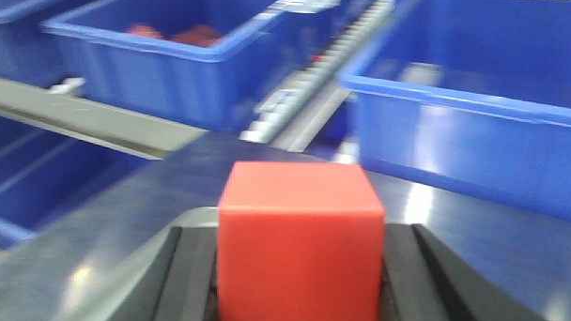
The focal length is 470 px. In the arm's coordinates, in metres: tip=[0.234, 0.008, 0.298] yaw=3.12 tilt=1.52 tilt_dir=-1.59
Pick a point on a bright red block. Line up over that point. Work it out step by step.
Bright red block: pixel (299, 258)
Spot straight below the gripper: (293, 247)
Error right in the picture ≈ 0.000 m
Error up in the picture ≈ -0.020 m
Picture right, in the arm's axes = (cos(yaw), sin(yaw)) = (cos(3.12), sin(3.12)) = (-1.000, 0.022)
Picture up, in the arm's axes = (-sin(yaw), cos(yaw)) = (-0.022, -1.000)
Move = error right * picture right + error up * picture up = 0.000 * (-1.000, 0.022) + (-0.020) * (-0.022, -1.000) = (0.000, 0.020) m
Target = tip + move = (0.234, 0.008) + (0.000, 0.020) = (0.234, 0.028) m
Distance to move = sqrt(0.000^2 + 0.020^2) = 0.02000 m
Lined up before the move (within 0.02 m)? 0.02000 >= 0.02, so no
